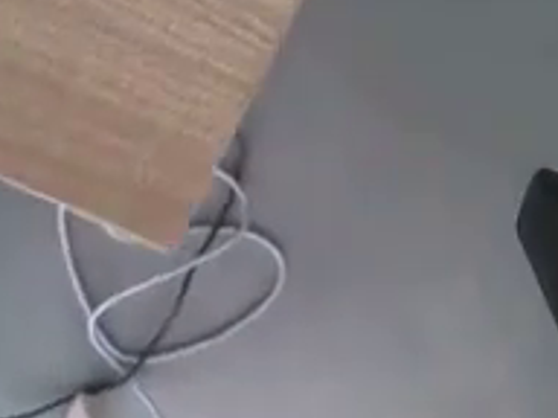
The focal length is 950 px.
Which one is deeper in the image, the point at (x=181, y=166) or the point at (x=326, y=155)?

point at (x=326, y=155)

If I'm looking through this camera, how far away is the point at (x=100, y=404) (centimeters)? Leave out the unit.

109

In this picture, how far from the camera is the point at (x=140, y=373) (centimeters)? Leave out the unit.

109

Find the real distance, not the image one, between the point at (x=294, y=341) and the point at (x=100, y=404). Report lengths in centimeters. Leave out the unit.

24

